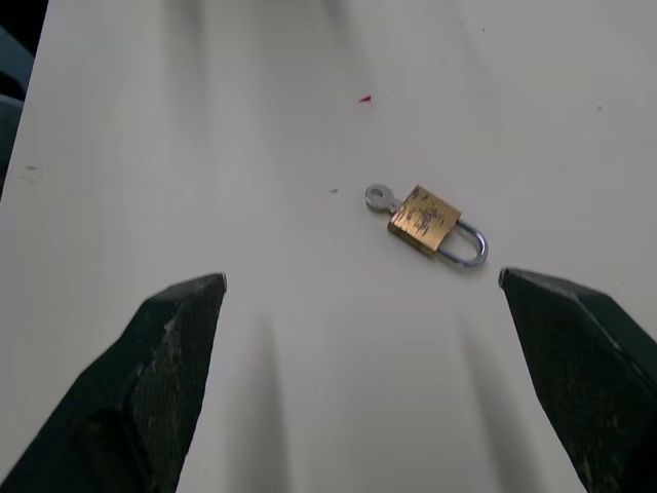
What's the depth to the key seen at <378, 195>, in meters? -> 0.179
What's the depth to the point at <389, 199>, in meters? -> 0.176
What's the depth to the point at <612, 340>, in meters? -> 0.064
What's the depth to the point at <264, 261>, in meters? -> 0.163
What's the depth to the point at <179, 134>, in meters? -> 0.187
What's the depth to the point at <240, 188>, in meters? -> 0.177
